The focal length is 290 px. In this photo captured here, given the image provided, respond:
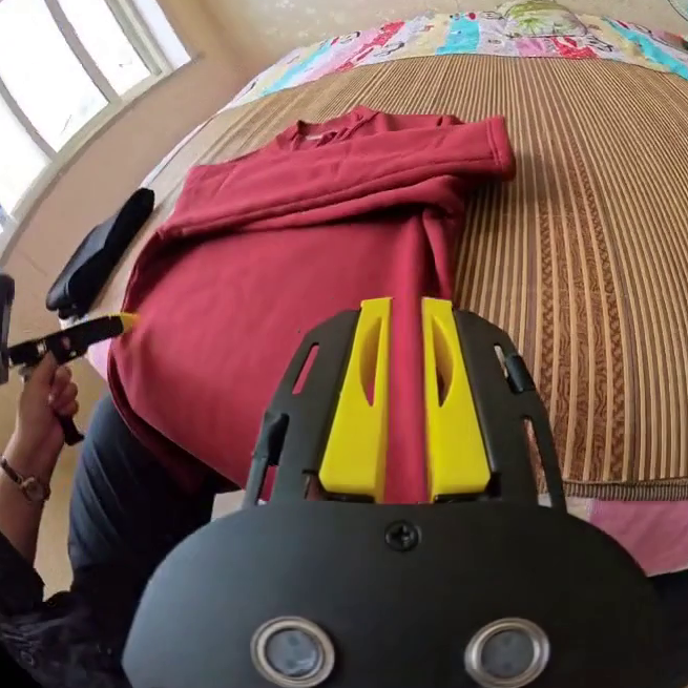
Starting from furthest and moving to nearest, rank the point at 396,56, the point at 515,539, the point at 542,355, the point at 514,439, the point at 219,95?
1. the point at 219,95
2. the point at 396,56
3. the point at 542,355
4. the point at 514,439
5. the point at 515,539

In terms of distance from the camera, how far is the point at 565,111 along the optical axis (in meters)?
0.275

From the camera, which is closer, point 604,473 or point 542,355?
point 604,473

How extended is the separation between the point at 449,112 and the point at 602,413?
1.586 feet

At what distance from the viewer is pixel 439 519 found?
49mm

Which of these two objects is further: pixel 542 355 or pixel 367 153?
pixel 367 153

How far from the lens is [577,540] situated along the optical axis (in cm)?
3.8

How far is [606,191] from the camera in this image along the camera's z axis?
0.202 metres

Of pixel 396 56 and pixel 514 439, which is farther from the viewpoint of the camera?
pixel 396 56

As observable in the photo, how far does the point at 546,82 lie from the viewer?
0.324 metres

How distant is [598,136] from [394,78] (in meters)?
0.504

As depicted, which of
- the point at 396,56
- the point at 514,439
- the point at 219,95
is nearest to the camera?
the point at 514,439

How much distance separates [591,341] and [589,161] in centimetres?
25.6

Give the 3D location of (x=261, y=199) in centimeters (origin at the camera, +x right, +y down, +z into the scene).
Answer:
(-10.5, -16.8, 32.0)

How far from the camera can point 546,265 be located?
0.672ft

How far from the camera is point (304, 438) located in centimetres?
7.4

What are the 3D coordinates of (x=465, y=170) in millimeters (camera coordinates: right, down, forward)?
(107, -157, 221)

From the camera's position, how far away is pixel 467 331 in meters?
0.094

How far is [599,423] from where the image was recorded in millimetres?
143

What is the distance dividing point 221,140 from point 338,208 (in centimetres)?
74.4

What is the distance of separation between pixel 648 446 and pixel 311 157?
448 millimetres

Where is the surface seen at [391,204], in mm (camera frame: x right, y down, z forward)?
(40, -127, 247)

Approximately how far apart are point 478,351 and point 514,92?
570 millimetres
